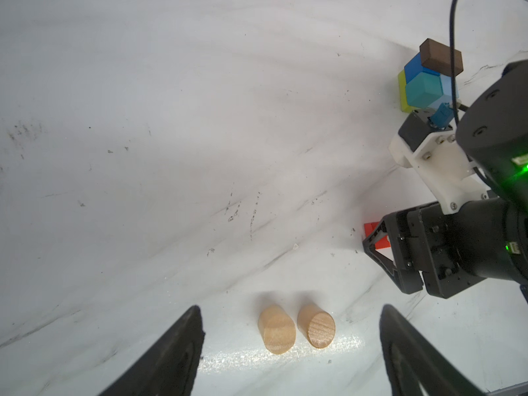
| fingertip-to-teal cube @ [424, 89] lateral offset (cm) | right 18 |
| Image vertical correction to aim the jaws at the blue cube @ [412, 68] | up |
| the teal cube @ [424, 89] depth along approach from the jaw tips (cm) | 25 |
